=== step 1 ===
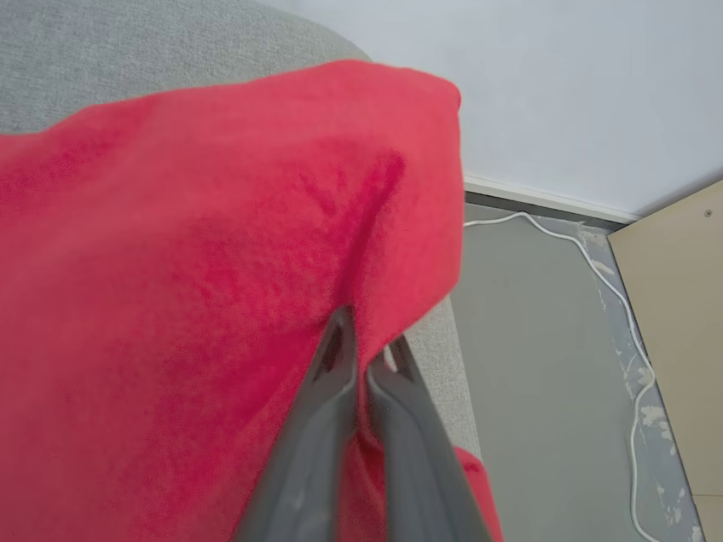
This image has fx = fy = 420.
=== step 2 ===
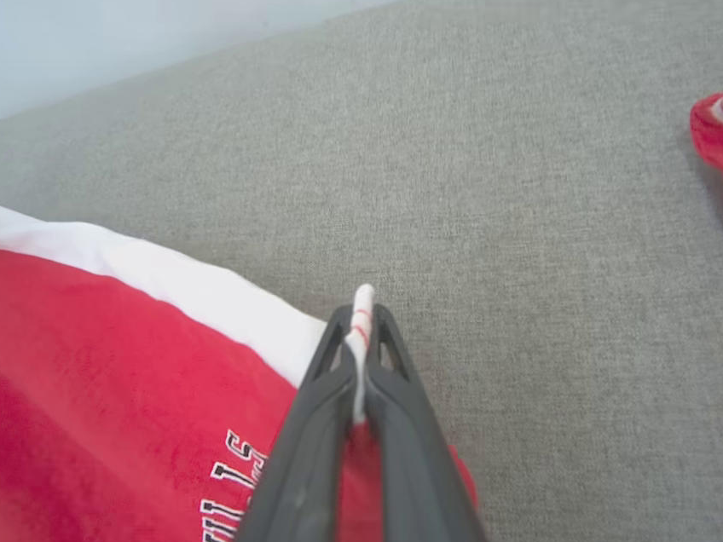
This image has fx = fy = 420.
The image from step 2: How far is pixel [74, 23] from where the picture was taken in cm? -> 44.6
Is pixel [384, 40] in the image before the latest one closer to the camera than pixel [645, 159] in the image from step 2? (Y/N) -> N
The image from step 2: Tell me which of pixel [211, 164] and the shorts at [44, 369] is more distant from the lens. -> pixel [211, 164]
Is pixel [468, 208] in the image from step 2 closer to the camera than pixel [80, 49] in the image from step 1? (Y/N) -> Y
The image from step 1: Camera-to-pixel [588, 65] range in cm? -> 44.3
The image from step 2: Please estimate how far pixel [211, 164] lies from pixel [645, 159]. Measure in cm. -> 21.3
